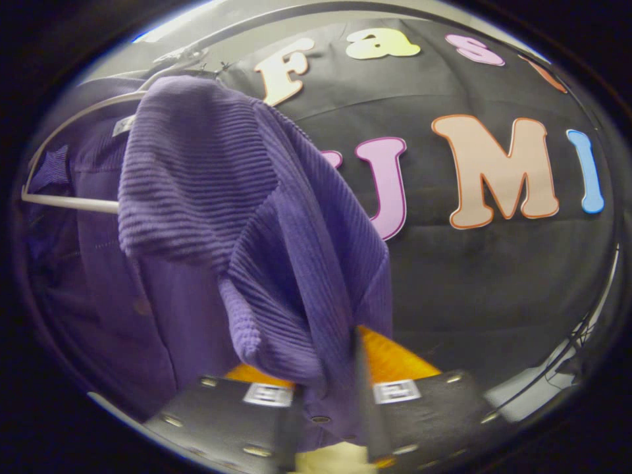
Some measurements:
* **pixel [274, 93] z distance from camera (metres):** 0.560
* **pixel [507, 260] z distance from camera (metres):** 0.349
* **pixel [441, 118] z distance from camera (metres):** 0.333
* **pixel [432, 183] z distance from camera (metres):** 0.401
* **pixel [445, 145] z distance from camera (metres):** 0.362
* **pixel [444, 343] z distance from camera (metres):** 0.449
